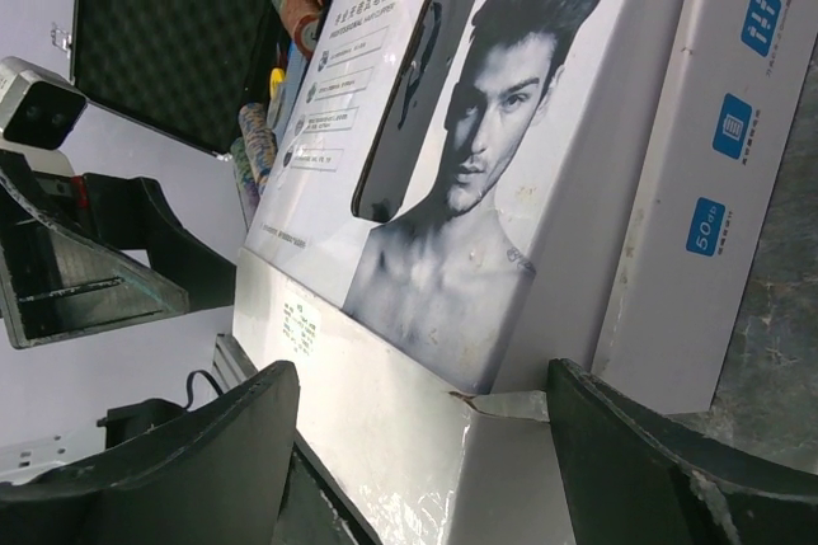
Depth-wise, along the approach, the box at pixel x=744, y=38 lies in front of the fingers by 3in.
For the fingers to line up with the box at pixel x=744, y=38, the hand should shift 4in to the right.
